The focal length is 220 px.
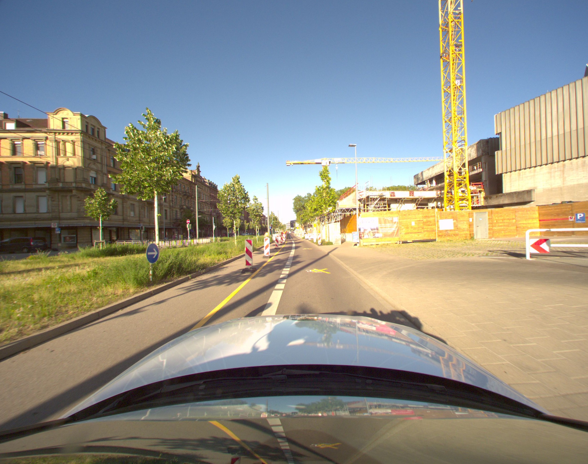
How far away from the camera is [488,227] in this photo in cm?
1839

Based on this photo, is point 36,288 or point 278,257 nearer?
point 36,288

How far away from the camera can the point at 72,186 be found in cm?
2981

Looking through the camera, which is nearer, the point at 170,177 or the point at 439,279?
the point at 439,279

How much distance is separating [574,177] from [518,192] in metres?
4.84

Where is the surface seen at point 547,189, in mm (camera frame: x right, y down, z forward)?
(31525, -5151, 27786)

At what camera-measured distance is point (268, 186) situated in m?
37.7

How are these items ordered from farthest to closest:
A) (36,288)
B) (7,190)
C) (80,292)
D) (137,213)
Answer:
(137,213) > (7,190) > (36,288) > (80,292)

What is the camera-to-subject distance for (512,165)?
101ft

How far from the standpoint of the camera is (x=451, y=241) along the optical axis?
17.1 metres

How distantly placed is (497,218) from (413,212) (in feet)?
23.7

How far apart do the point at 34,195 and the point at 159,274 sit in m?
40.7

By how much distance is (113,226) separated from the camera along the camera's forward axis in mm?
34004

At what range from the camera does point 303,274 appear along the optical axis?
7.71m

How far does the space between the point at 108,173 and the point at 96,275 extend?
3242 mm

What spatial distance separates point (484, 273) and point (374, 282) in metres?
3.00

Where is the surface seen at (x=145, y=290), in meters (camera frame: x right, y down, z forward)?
(-3.77, 1.45, 5.45)

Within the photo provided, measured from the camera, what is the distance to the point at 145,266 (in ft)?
20.8

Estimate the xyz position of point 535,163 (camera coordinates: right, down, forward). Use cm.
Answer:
(3090, -869, 2870)

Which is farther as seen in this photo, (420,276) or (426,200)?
(426,200)

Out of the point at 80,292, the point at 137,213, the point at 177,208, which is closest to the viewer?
the point at 80,292

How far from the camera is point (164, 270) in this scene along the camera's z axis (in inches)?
267

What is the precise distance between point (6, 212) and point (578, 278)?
52703mm
